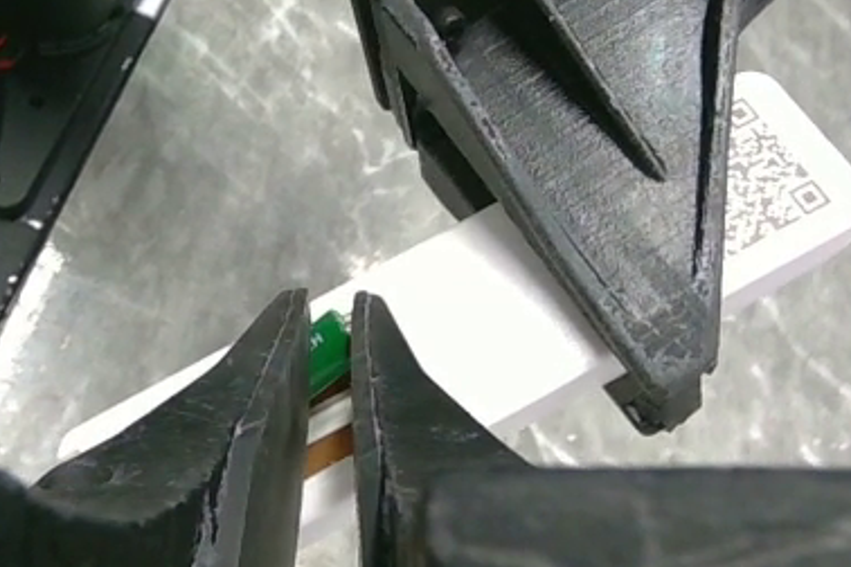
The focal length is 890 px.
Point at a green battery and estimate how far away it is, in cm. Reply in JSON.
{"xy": [332, 327], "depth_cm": 14.7}
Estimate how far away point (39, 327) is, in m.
0.350
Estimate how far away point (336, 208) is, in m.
0.408
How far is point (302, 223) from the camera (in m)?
0.400
